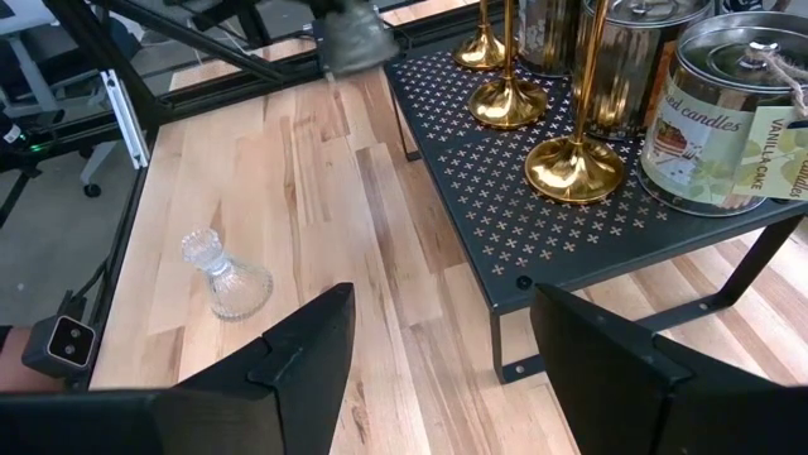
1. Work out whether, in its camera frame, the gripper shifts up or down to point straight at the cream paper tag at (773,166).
Up
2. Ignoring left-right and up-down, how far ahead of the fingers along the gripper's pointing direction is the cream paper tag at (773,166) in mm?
105 millimetres
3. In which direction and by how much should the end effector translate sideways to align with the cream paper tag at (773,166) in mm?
170 millimetres to the right
